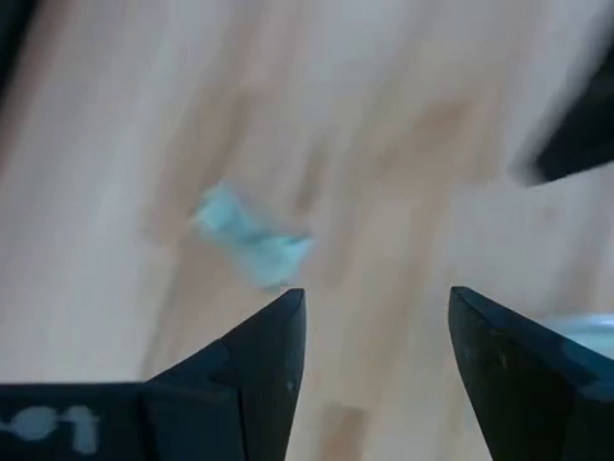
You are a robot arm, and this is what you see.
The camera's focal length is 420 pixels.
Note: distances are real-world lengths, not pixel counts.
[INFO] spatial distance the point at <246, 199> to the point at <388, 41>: 113 mm
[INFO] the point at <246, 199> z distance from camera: 211 mm
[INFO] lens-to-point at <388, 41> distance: 219 mm
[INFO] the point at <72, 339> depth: 201 mm
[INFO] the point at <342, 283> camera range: 222 mm
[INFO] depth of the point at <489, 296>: 238 mm
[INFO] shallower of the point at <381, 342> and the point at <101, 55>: The point at <101, 55>
